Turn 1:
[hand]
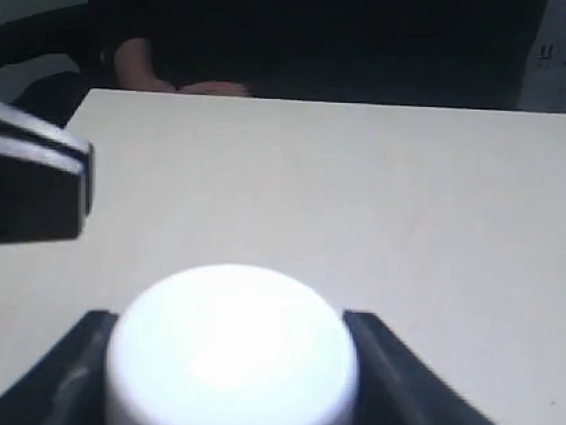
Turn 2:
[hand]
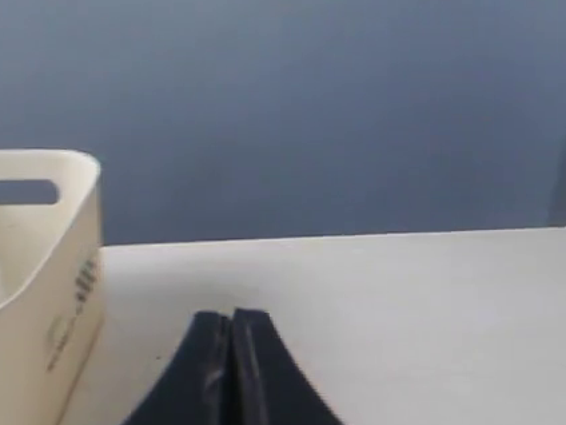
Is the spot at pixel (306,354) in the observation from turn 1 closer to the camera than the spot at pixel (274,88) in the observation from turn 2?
Yes.
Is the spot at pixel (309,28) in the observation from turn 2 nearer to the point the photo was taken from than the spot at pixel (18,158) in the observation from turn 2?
No.
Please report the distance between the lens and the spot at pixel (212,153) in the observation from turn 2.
1001 mm.
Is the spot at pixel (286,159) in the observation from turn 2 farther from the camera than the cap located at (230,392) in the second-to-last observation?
Yes.
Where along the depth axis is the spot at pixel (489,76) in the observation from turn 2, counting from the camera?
974 mm.
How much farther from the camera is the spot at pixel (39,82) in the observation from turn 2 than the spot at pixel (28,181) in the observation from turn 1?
786 mm.
